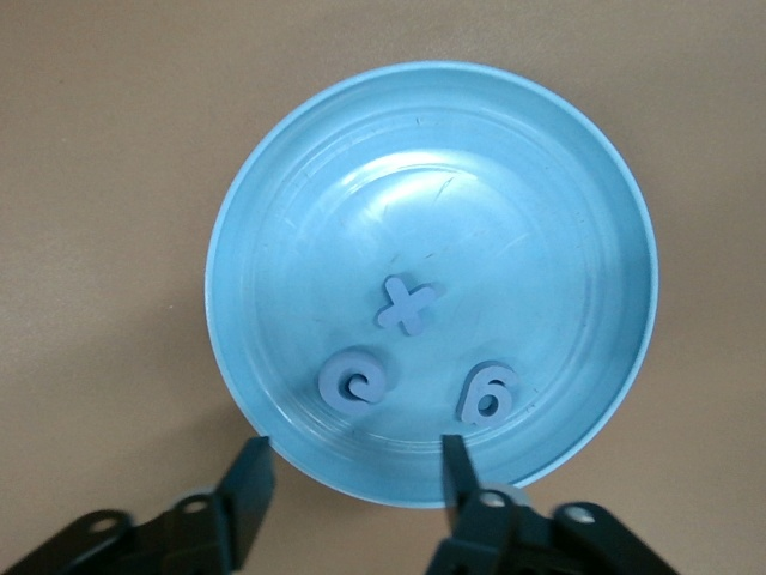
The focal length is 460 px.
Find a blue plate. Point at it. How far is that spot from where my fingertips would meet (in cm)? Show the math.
Where the fingertips would meet: pixel (355, 458), depth ≈ 16.4 cm
Blue plate: pixel (575, 193), depth ≈ 20.4 cm
Forward = object depth - fingertip depth = 20.4 - 16.4 = 4.0 cm
Right of the fingertips ≈ 9.4 cm
Down from the fingertips ≈ -10.2 cm
Straight-line distance = √(forward² + right² + down²) = √(4.0² + 9.4² + (-10.2)²) = 14.4 cm
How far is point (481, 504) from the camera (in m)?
0.112
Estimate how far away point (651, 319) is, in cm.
20.1
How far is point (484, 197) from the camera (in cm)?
21.1
